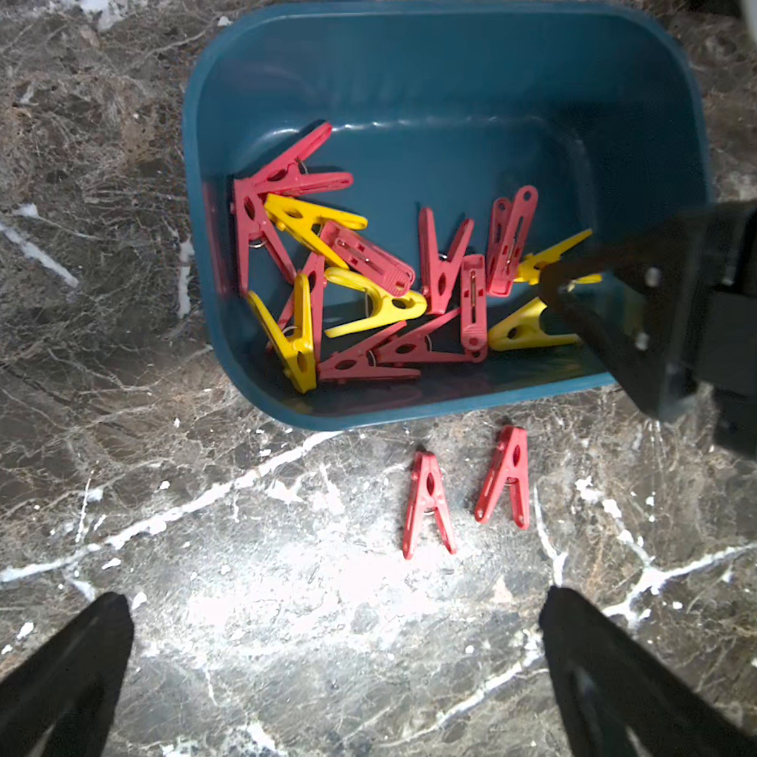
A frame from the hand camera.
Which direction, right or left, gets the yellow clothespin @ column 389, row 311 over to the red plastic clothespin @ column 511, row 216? Right
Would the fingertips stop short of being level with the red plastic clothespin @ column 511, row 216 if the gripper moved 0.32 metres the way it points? No
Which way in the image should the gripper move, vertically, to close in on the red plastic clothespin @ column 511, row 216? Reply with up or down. Up
